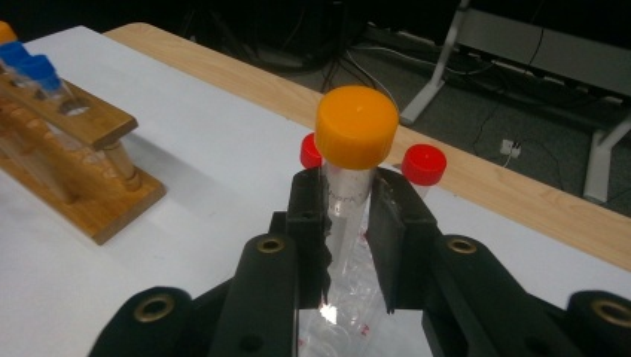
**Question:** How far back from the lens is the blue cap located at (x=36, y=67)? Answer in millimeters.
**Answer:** 208 mm

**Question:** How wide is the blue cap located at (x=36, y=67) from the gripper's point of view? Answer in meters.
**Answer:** 0.015 m

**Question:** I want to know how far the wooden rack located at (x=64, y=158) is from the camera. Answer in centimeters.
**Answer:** 29.6 cm

